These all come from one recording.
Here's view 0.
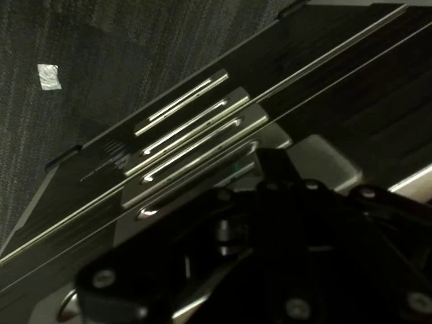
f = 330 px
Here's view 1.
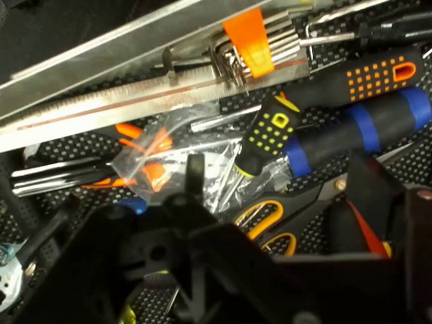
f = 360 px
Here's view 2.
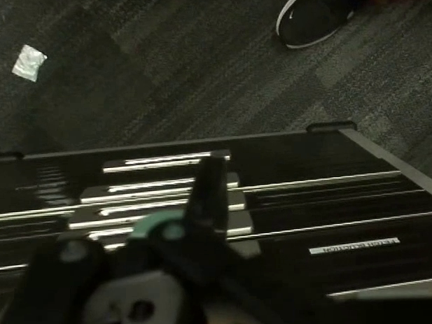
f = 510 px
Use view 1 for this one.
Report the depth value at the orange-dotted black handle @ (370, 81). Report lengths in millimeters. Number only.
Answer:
304
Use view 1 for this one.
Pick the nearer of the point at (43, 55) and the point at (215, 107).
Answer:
point at (215, 107)
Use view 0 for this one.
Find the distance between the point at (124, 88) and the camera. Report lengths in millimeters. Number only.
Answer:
927
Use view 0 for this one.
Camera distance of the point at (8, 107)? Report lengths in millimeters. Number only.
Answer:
913
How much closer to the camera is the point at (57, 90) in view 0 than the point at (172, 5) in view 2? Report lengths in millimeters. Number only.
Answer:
252
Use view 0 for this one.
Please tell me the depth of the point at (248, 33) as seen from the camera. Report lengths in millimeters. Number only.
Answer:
908
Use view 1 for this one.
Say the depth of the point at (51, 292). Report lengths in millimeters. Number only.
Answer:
81
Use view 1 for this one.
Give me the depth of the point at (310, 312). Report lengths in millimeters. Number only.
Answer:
68
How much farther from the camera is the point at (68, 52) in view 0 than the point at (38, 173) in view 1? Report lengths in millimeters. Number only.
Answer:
541
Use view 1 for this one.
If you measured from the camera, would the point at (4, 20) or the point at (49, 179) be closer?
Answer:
point at (49, 179)
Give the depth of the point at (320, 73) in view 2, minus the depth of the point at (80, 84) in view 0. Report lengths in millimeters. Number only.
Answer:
281
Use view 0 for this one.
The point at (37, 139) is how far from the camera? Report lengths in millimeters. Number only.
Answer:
955
